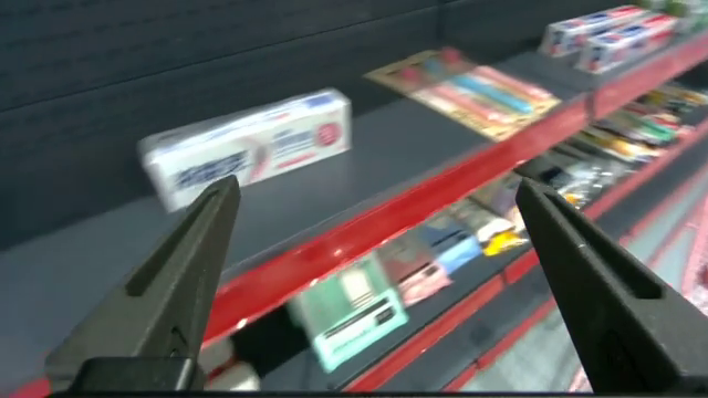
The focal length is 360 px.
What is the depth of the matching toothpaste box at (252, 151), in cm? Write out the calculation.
Real size ≈ 7.2 cm
Endpoints: (238, 111), (262, 180)
Size in pixels = √((262 − 238)² + (180 − 111)²) = 73 px
Depth = focal length × real size ÷ size in pixels = 360 × 7.2 ÷ 73 = 35.5 cm
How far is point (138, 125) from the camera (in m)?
0.47
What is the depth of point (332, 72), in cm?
57.2
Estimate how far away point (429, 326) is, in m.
0.71
